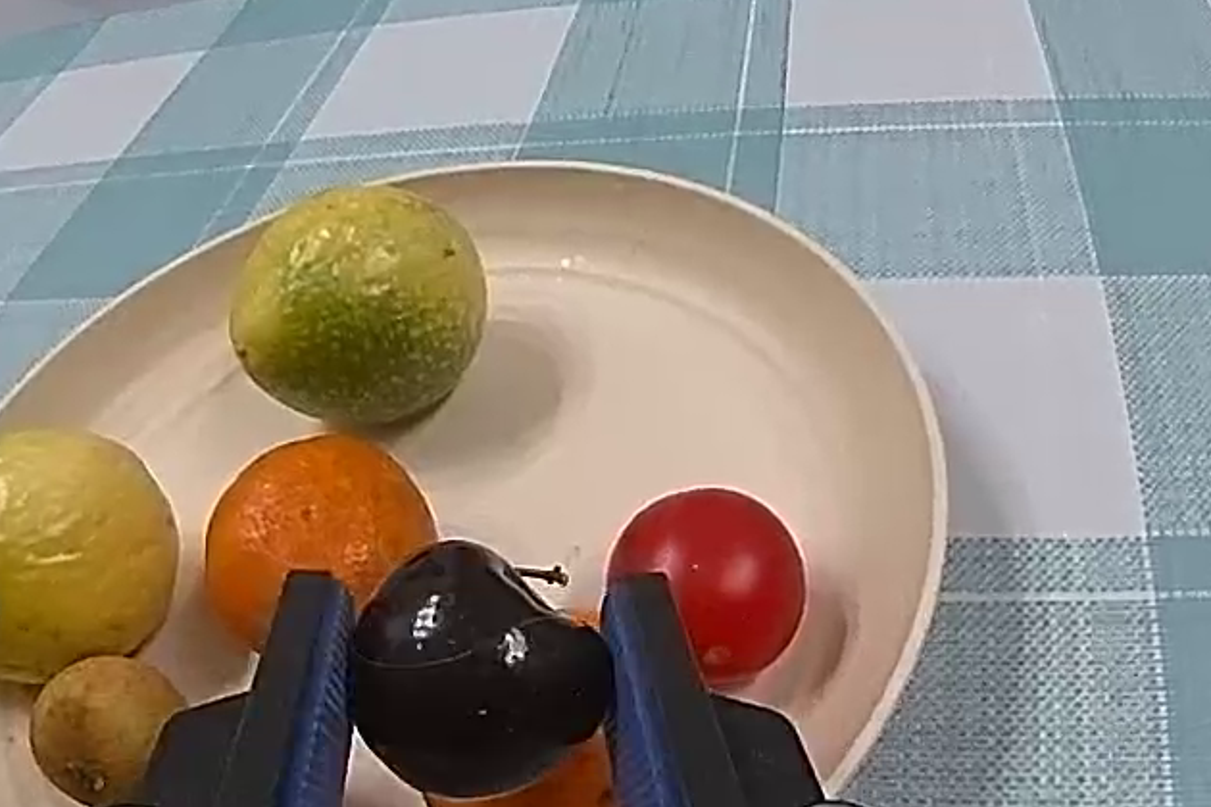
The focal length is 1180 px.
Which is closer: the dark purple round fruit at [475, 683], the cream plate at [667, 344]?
dark purple round fruit

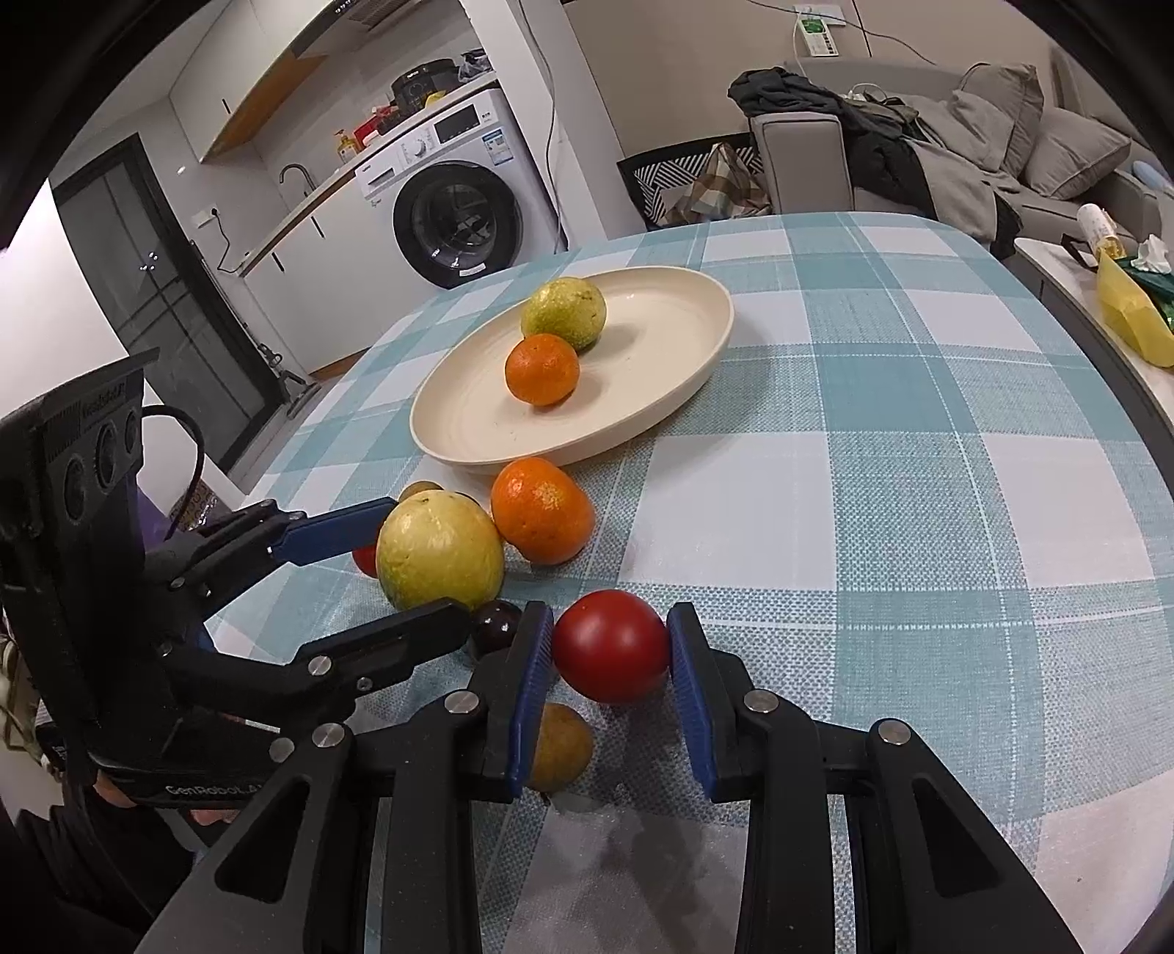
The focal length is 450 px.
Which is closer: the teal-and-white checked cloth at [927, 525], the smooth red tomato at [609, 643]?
smooth red tomato

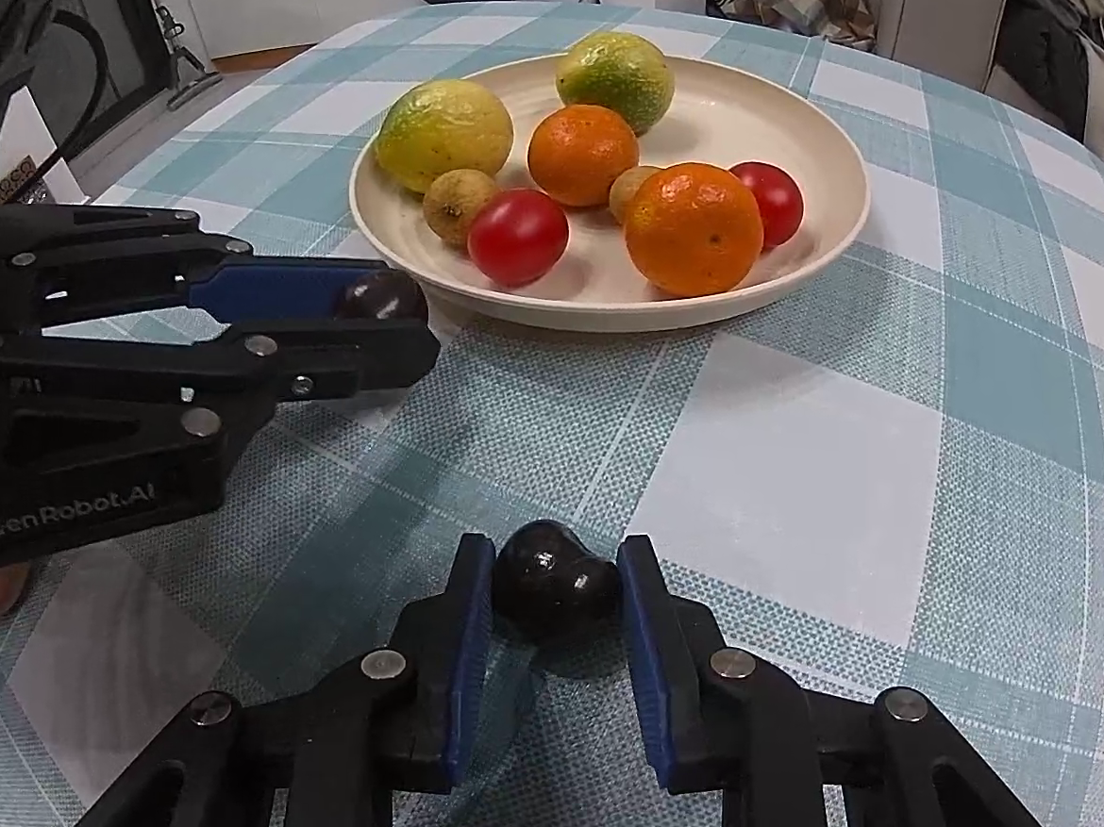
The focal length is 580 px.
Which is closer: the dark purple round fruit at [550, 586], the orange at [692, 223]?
dark purple round fruit

